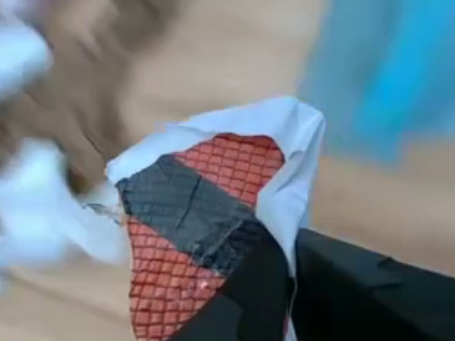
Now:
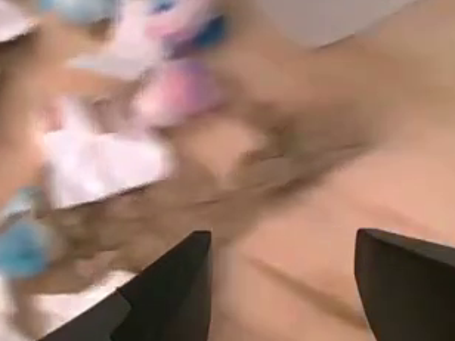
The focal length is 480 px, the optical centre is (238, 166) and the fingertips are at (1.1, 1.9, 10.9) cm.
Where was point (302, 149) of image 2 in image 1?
out of view
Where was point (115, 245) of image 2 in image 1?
[25, 130]
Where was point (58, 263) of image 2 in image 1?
out of view
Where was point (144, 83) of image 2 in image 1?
out of view
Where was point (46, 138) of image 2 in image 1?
out of view
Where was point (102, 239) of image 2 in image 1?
[11, 128]
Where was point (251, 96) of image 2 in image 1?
out of view
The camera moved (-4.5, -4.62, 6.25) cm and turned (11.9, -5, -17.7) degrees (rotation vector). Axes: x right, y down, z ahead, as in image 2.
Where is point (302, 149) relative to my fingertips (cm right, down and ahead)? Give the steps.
Match in image 1: out of view, so can't triangulate
Depth by eye ≈ 29.9 cm
Right of the camera = (x − centre x) × depth / focal length = (302 − 238) × 29.9 / 480 = 4.0 cm
Down from the camera = (y − centre y) × depth / focal length = (149 − 166) × 29.9 / 480 = -1.1 cm
Offset = (right, down, depth) − fingertips = (4.0, -1.1, 29.9) − (1.1, 1.9, 10.9) = (2.9, -3.0, 19.0) cm
Would the fingertips close on that exact spot? no
